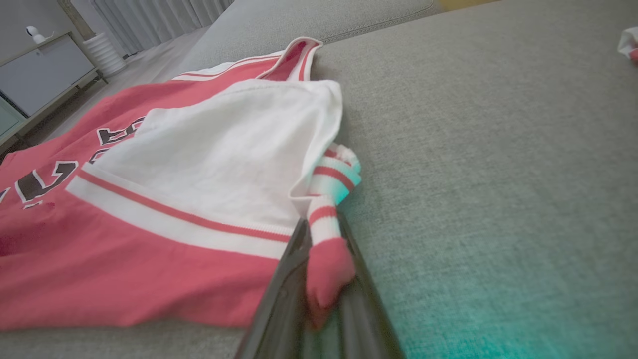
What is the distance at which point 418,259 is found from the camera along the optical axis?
82 millimetres

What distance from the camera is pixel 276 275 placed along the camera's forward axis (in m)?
0.07

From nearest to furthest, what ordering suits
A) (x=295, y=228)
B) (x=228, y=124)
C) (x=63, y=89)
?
(x=295, y=228) → (x=228, y=124) → (x=63, y=89)

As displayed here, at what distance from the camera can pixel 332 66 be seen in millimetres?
198

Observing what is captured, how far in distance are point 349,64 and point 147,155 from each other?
0.517 feet

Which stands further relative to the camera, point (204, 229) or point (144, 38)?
point (144, 38)

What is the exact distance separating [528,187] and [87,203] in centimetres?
19.8

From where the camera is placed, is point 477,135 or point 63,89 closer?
point 477,135

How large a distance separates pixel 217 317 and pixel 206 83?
0.22 metres

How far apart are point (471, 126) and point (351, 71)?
0.340ft

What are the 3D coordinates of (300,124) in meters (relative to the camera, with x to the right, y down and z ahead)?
(-0.009, -0.034, 0.112)

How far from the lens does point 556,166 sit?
9.1 centimetres

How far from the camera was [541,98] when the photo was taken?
0.12 meters

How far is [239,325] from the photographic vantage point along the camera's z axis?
8.1 centimetres

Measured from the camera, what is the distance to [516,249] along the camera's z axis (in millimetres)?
77

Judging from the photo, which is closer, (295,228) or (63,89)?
(295,228)

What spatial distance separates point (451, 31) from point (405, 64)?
0.07 meters

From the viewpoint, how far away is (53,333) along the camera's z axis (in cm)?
9.8

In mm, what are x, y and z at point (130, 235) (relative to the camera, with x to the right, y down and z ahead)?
(-84, 16, 107)

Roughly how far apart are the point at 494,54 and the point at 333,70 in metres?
0.11

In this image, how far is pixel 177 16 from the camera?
9.145 feet

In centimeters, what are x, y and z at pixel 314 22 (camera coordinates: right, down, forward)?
(-0.9, -30.8, 42.2)

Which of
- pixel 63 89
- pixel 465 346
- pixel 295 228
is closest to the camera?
pixel 465 346
